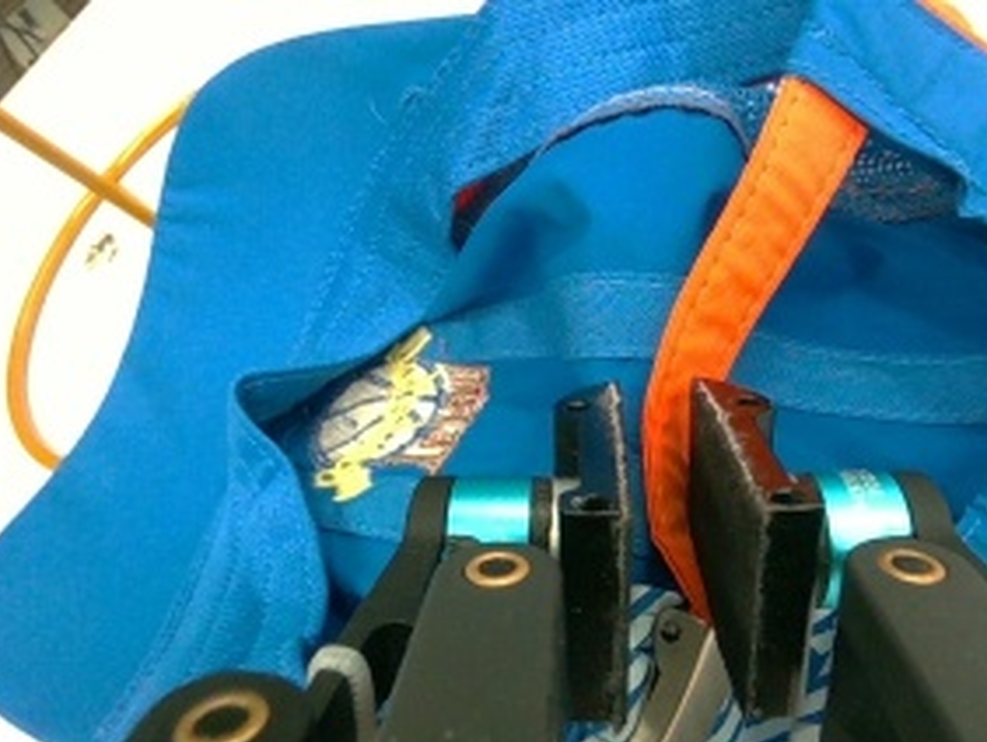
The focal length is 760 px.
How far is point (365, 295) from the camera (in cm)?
18.3
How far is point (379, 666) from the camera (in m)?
0.07
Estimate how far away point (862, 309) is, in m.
0.13
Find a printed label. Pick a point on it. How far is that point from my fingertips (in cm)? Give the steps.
Where the fingertips would meet: at (637, 463), depth ≈ 11.2 cm
Printed label: at (383, 421), depth ≈ 17.7 cm
Forward = object depth - fingertip depth = 17.7 - 11.2 = 6.5 cm
Right of the fingertips ≈ -5.4 cm
Down from the fingertips ≈ -0.6 cm
Total distance = √(forward² + right² + down²) = √(6.5² + (-5.4)² + (-0.6)²) = 8.5 cm
